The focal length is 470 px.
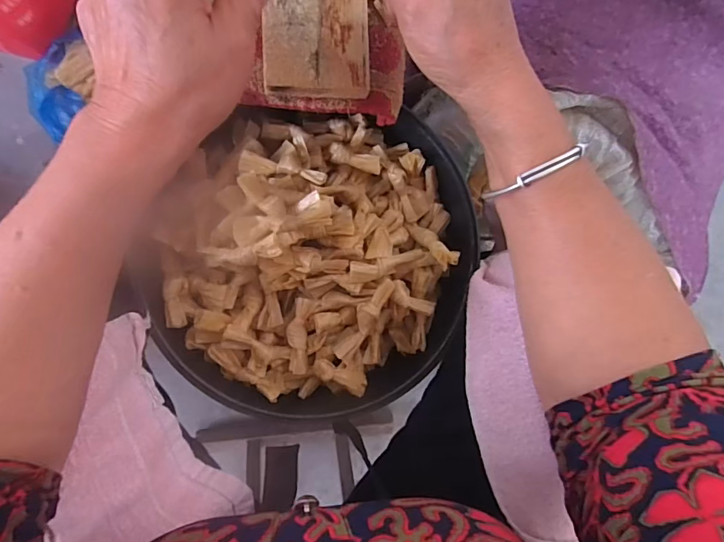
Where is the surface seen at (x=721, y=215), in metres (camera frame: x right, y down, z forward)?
(0.695, -0.108, 0.903)

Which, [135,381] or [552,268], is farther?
[135,381]

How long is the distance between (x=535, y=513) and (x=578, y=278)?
0.621 feet

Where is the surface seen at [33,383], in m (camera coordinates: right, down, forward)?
(-0.162, 0.055, 0.230)

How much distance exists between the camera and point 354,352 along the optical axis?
450 millimetres

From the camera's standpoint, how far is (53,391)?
241 mm

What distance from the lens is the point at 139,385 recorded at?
349 mm

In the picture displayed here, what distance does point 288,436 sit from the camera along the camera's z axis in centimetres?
74.5

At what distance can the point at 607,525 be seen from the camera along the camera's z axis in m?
0.234

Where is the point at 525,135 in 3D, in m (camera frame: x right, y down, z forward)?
(0.087, -0.072, 0.249)

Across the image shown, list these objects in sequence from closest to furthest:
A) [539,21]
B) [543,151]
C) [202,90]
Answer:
[202,90] < [543,151] < [539,21]

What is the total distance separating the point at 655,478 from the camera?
22.2 cm

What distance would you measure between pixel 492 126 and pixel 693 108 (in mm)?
520

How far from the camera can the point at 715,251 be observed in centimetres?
91.7

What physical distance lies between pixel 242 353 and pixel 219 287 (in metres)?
0.069

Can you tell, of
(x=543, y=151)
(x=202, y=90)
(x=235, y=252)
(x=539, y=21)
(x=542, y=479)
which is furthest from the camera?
(x=539, y=21)

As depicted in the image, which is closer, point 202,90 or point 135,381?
point 202,90

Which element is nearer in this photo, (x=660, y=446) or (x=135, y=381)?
(x=660, y=446)

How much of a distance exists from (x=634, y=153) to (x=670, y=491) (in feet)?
1.277

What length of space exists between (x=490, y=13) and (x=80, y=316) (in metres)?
0.259

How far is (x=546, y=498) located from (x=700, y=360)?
14.9 cm

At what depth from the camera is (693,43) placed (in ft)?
2.049

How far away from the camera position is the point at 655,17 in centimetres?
61.3
